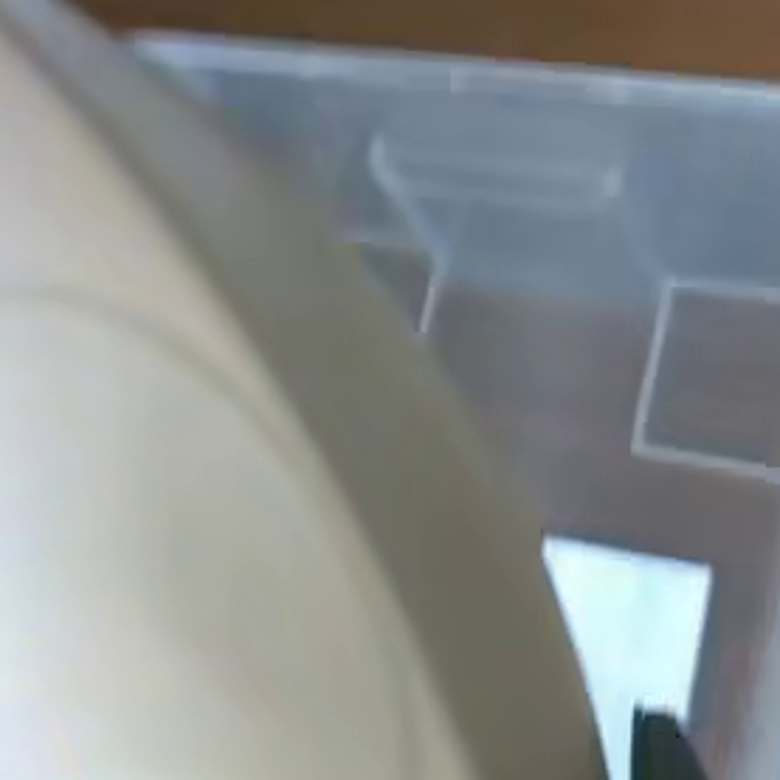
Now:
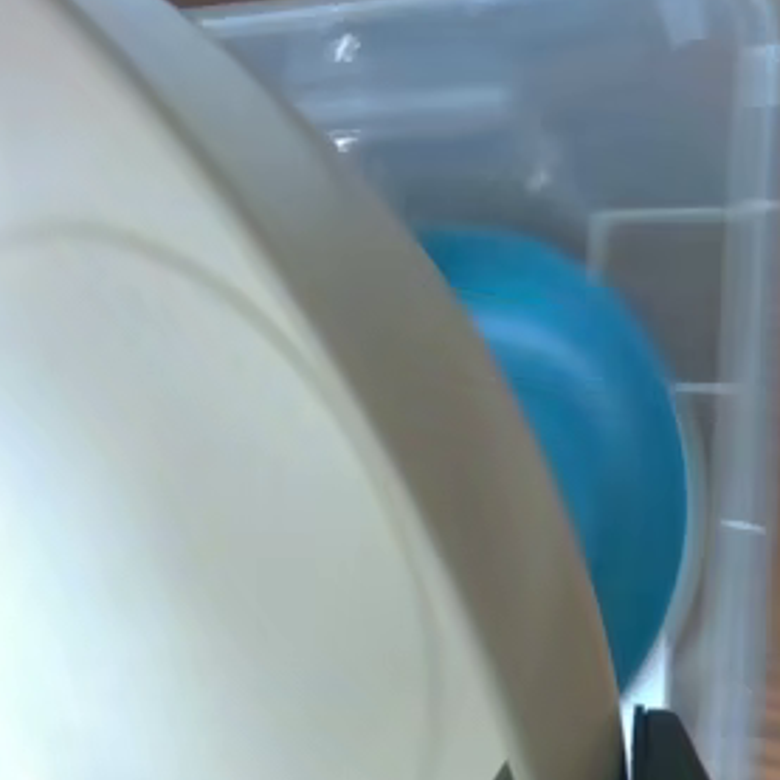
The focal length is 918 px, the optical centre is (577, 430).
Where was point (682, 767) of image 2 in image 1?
on the gripper
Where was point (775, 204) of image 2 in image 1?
out of view
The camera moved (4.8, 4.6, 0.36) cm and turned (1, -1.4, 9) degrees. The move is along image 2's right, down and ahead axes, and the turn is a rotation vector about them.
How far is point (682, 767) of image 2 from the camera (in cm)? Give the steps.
In image 1: it moves with the camera, so can't triangulate
Depth by eye ≈ 7.9 cm
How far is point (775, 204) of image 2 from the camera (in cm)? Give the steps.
In image 1: out of view, so can't triangulate
Depth by eye ≈ 36.5 cm
